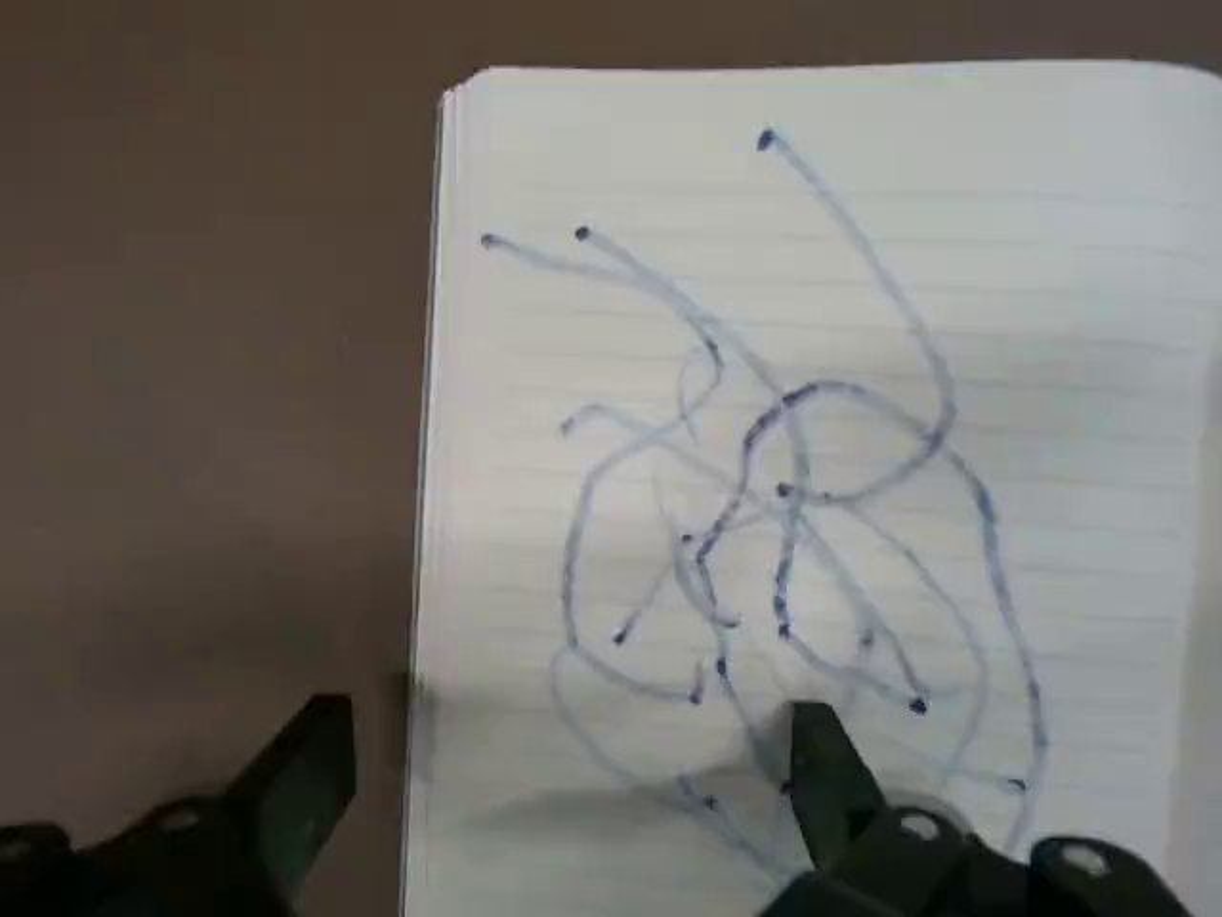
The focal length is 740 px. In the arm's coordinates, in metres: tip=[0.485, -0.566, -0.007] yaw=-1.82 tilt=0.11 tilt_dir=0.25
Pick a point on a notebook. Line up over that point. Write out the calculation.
Notebook: pixel (821, 402)
Going straight down, the gripper lands at: (575, 709)
Offset right in the image ≈ 0.048 m
Offset up in the image ≈ 0.064 m
Image right, in the arm's axes = (cos(yaw), sin(yaw)) = (cos(-1.82), sin(-1.82)) = (-0.247, -0.969)
Image up, in the arm's axes = (-sin(yaw), cos(yaw)) = (0.969, -0.247)
Move = offset right · image right + offset up · image up = 0.048 · (-0.247, -0.969) + 0.064 · (0.969, -0.247) = (0.050, -0.062) m
Goal = tip + move = (0.485, -0.566) + (0.050, -0.062) = (0.535, -0.628) m
Distance to move = √(0.050² + (-0.062)²) = 0.080 m
Already lined up (within 0.02 m)? 0.080 ≥ 0.02, so no
